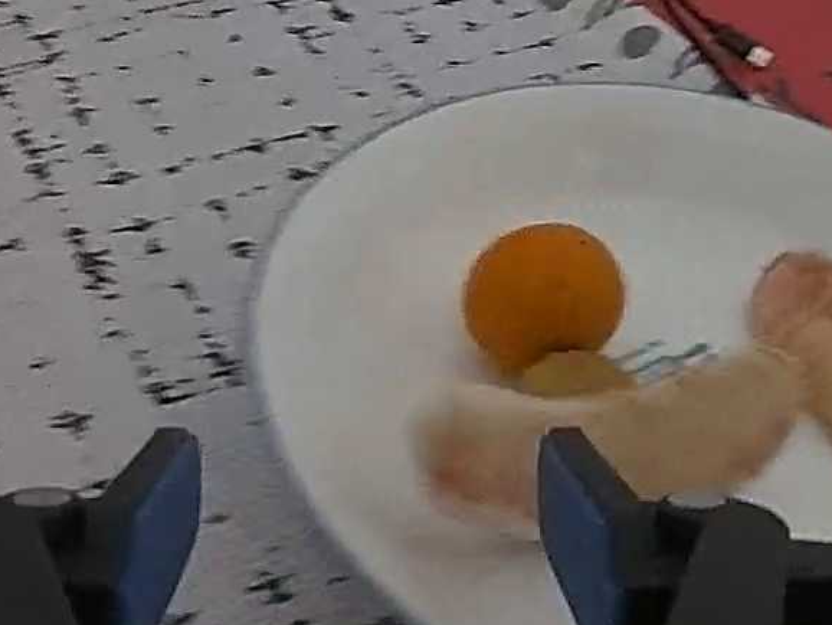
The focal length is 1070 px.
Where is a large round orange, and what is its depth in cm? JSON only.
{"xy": [547, 285], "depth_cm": 24.3}
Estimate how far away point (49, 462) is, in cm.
23.6
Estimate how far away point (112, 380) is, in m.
0.26
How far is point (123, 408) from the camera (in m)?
0.25
